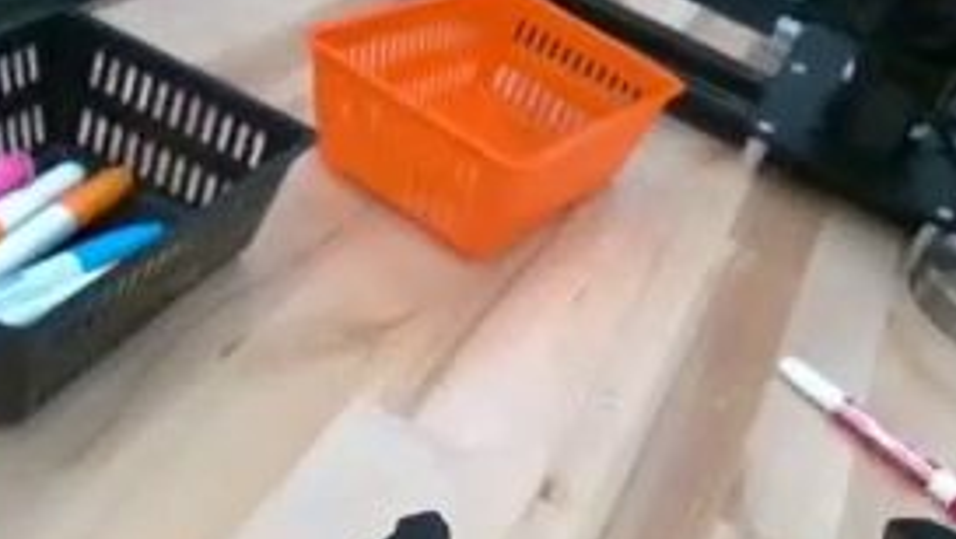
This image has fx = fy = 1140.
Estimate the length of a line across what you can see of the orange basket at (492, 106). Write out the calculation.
Real size ≈ 13.0 cm
Edge pixels: (344, 18), (599, 185)
Size in pixels = √((599 − 344)² + (185 − 18)²) = 305 px
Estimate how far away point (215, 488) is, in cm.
34.1
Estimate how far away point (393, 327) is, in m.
0.425
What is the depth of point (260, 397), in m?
0.375
